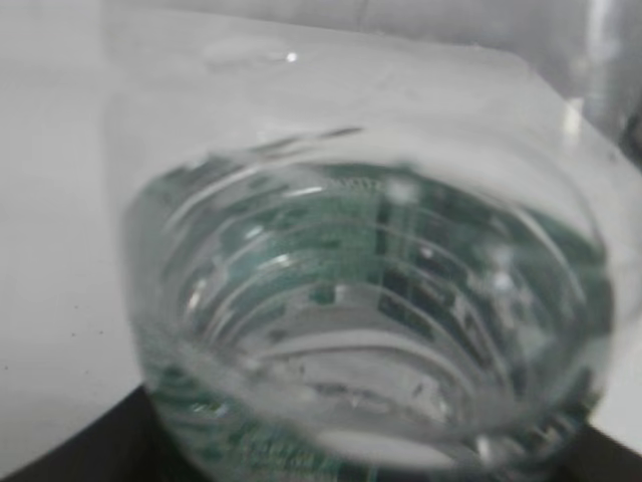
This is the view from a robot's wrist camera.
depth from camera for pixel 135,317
About 174 millimeters.
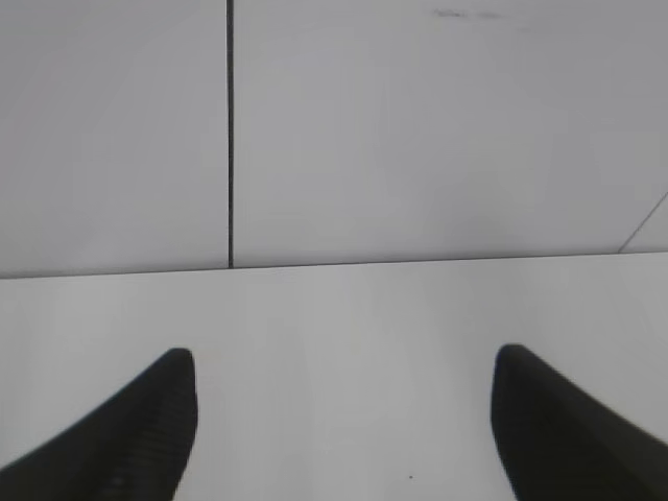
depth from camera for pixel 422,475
About 359 millimeters.
